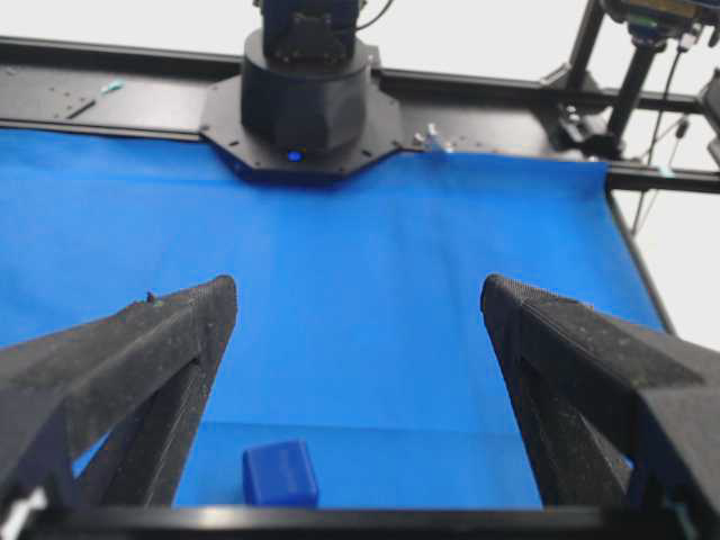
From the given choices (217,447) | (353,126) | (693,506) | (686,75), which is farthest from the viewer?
(686,75)

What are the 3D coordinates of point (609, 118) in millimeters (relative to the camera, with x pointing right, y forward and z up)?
(292, 802, 165)

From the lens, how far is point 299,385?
1.650 ft

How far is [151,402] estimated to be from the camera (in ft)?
0.46

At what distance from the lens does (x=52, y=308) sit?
53.2 centimetres

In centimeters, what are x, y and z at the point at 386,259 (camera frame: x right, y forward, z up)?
(3.2, 60.9, 0.5)

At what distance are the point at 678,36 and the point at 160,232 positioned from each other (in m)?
0.42

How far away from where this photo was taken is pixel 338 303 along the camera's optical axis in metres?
0.56

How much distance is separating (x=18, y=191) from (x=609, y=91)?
657 mm

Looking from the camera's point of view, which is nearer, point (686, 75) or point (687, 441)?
point (687, 441)

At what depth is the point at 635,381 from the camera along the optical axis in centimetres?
9.4

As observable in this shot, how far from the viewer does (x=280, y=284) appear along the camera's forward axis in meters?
0.57

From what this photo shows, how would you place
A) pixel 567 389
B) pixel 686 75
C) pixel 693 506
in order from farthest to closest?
pixel 686 75
pixel 567 389
pixel 693 506

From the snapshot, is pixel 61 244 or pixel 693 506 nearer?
pixel 693 506

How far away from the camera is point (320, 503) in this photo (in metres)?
0.44

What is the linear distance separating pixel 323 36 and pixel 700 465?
605 mm

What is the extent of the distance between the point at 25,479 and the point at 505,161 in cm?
65.7

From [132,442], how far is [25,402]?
4.2cm

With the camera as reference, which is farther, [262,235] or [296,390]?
[262,235]

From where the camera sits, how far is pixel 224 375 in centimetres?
50.3

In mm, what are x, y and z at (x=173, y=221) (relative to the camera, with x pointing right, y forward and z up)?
(-151, 618, 38)

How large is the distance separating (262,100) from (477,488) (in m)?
0.39

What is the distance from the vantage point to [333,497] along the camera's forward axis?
1.453ft
